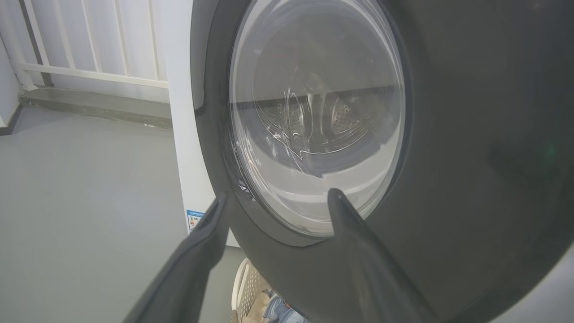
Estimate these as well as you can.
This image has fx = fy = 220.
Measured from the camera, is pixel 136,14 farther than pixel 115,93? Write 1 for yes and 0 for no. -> 0
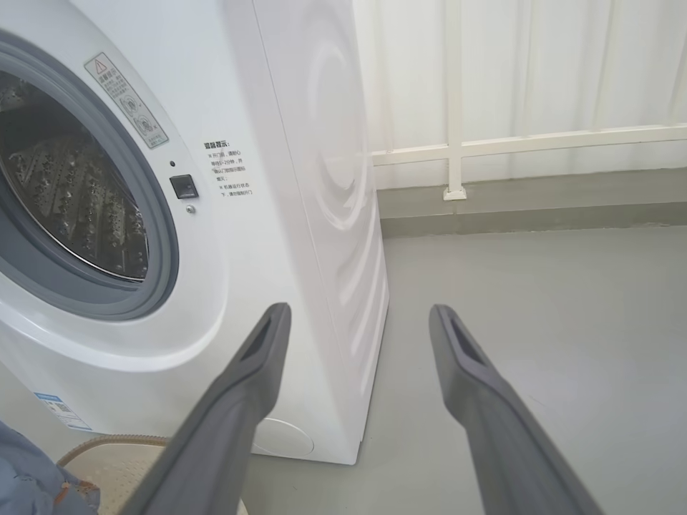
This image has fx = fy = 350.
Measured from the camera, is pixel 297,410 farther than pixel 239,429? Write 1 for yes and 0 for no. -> 1
